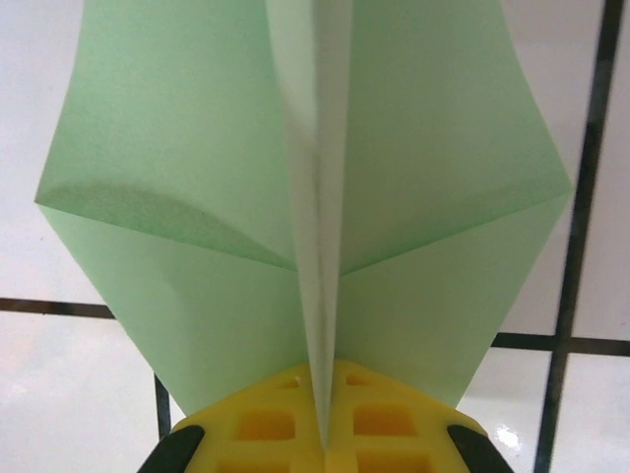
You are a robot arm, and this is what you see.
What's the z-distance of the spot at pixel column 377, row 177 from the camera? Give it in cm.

Roughly 8.3 centimeters.

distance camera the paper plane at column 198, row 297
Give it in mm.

90 millimeters, roughly.

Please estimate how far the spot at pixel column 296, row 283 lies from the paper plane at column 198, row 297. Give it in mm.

My estimate is 23 millimeters.

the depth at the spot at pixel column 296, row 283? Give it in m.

That's 0.088 meters.

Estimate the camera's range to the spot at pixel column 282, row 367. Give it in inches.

3.6 inches from the camera.

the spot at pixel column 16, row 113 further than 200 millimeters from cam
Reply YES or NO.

NO

